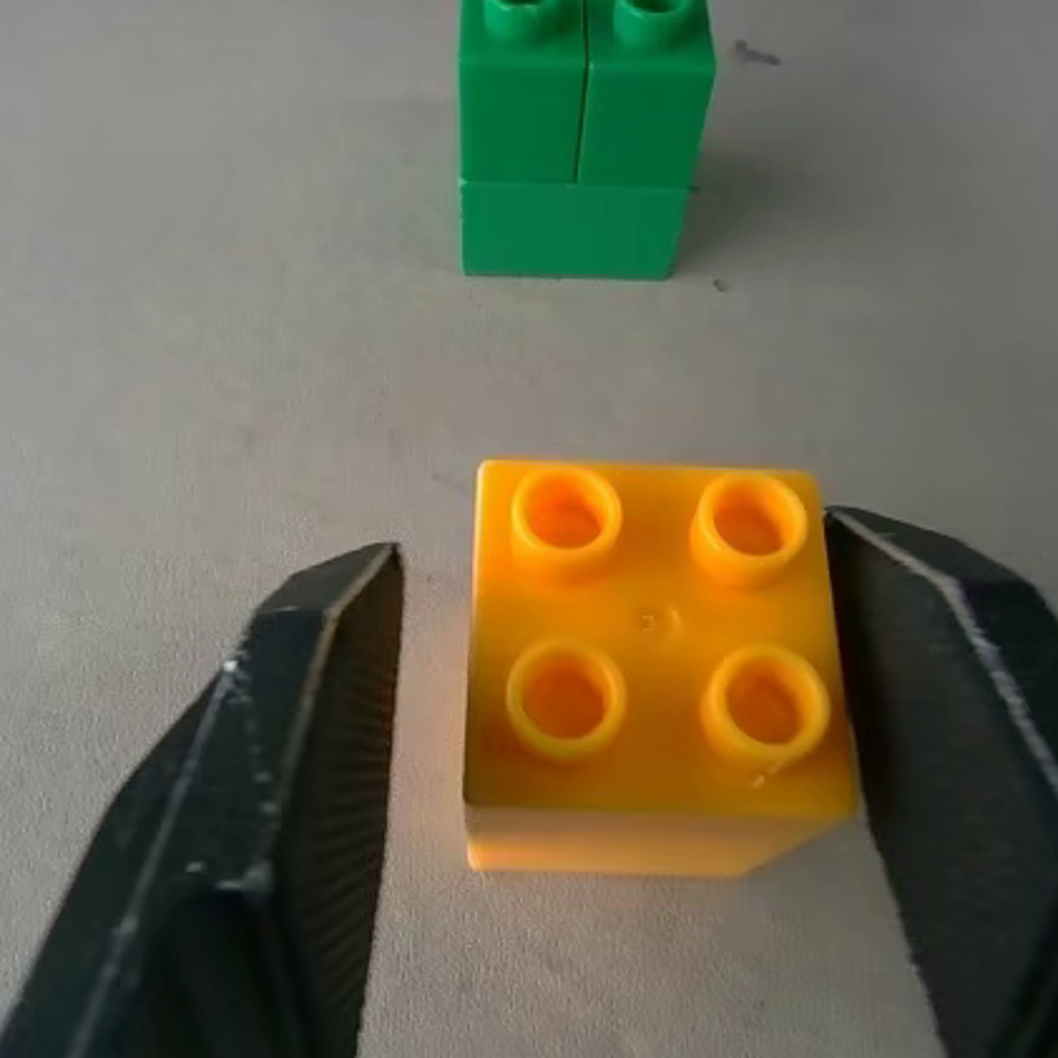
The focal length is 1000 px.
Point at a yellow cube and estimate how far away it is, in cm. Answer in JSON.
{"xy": [657, 664], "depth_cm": 8.6}
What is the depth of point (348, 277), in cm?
14.3
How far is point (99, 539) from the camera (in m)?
0.123
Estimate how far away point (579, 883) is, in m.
0.103
